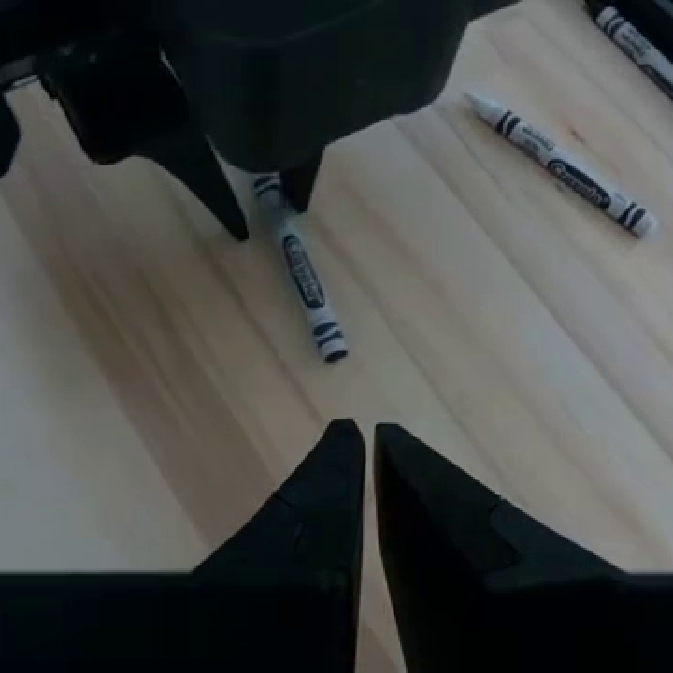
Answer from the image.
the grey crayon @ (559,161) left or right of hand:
right
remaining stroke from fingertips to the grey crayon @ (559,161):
154 millimeters
